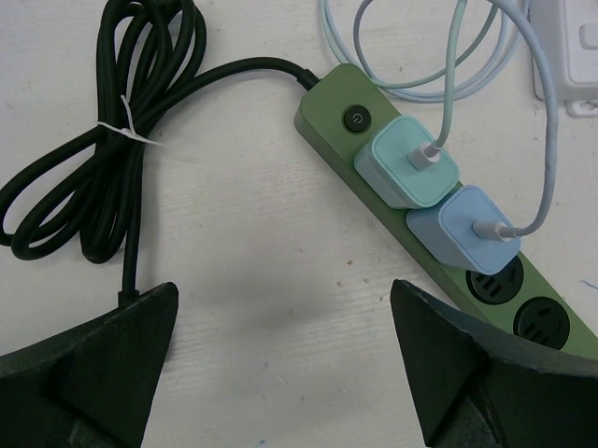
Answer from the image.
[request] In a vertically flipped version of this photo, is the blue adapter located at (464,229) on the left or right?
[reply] Right.
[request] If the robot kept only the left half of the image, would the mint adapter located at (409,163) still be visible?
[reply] No.
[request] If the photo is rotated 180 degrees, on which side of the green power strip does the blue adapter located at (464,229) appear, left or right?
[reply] Left.
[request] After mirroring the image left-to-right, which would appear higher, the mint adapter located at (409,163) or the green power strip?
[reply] The green power strip.
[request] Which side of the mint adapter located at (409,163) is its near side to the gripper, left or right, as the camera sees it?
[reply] Left.
